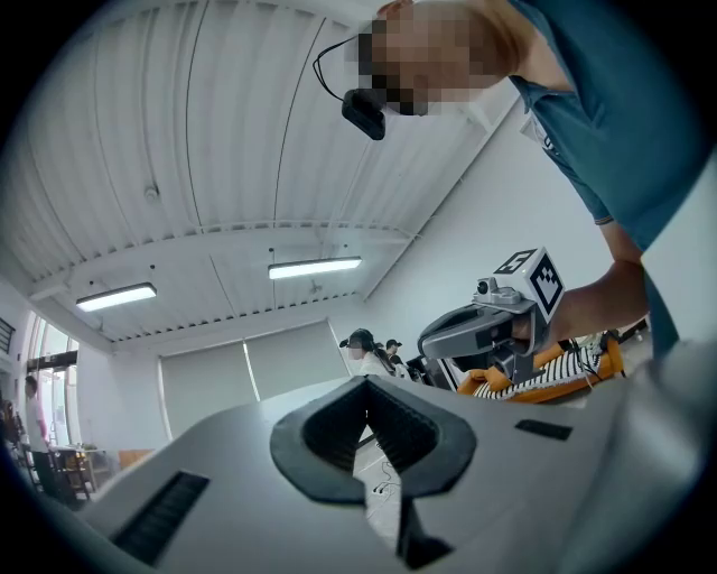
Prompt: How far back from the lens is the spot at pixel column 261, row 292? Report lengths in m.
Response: It's roughly 2.290 m from the lens.

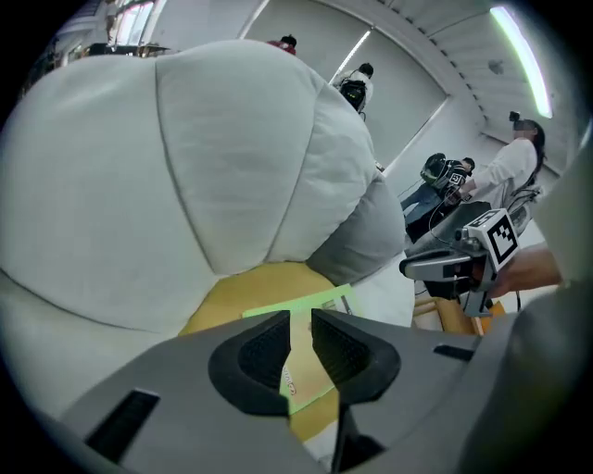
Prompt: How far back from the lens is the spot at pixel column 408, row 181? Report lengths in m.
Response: It's roughly 2.106 m from the lens.

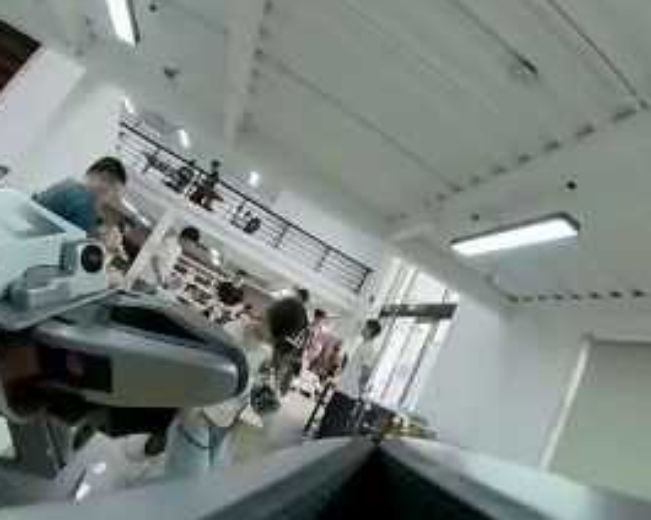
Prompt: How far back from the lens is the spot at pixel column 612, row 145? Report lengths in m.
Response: It's roughly 1.394 m from the lens.

